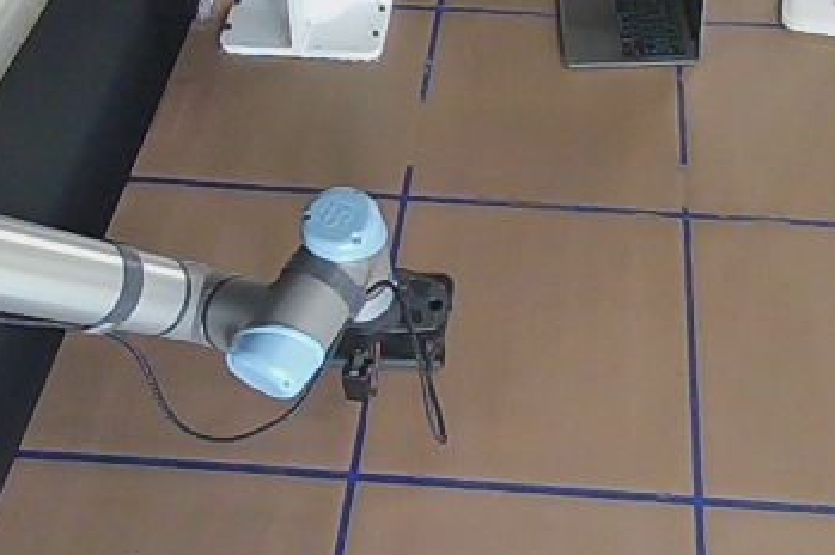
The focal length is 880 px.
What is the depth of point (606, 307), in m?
1.15
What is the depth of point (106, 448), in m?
1.04
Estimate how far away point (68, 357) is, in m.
1.11
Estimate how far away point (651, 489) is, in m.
1.02
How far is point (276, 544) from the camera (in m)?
0.98
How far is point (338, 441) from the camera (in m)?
1.05
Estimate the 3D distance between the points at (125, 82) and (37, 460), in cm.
67.1
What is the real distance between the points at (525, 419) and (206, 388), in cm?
39.4
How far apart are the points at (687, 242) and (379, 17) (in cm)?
63.4
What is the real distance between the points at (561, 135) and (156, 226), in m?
0.59
